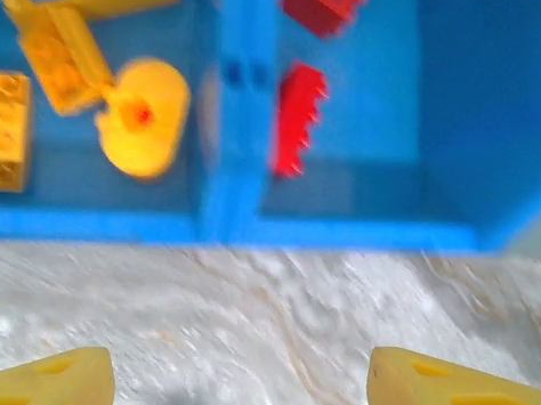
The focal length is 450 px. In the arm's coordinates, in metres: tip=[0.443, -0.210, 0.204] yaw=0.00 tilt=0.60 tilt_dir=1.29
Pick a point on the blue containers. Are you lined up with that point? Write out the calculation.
Blue containers: pixel (226, 228)
Where the gripper would land if lowered straight down: (185, 300)
Gap right in the picture ≈ 0.015 m
Gap up in the picture ≈ 0.038 m
Picture right, in the arm's axes = (cos(yaw), sin(yaw)) = (cos(0.00), sin(0.00)) = (1.000, 0.000)
Picture up, in the arm's axes = (-sin(yaw), cos(yaw)) = (0.000, 1.000)
Move = gap right × picture right + gap up × picture up = 0.015 × (1.000, 0.000) + 0.038 × (0.000, 1.000) = (0.015, 0.038) m
New position = tip + move = (0.443, -0.210) + (0.015, 0.038) = (0.458, -0.172) m
Length of the move = √(0.015² + 0.038²) = 0.041 m
Lined up (within 0.02 m)? 0.041 ≥ 0.02, so no
